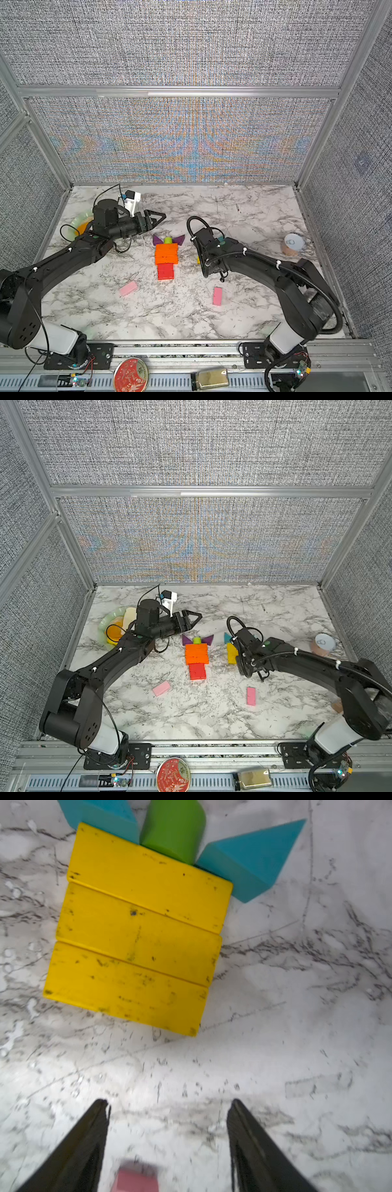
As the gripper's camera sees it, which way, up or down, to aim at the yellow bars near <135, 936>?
Up
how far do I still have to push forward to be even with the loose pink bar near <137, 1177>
1.7 centimeters
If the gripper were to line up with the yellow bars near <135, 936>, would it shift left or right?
Left
